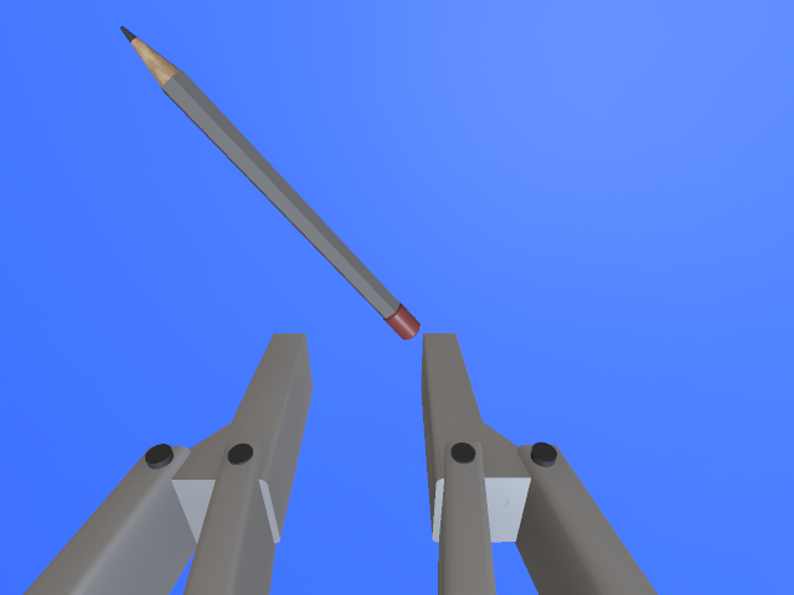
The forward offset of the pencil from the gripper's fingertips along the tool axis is 54 millimeters.
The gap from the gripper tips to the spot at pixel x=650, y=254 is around 124 millimeters.
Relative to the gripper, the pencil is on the left.
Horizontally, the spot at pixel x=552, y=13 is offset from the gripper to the right.
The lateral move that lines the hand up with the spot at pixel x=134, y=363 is 109 millimeters to the left.
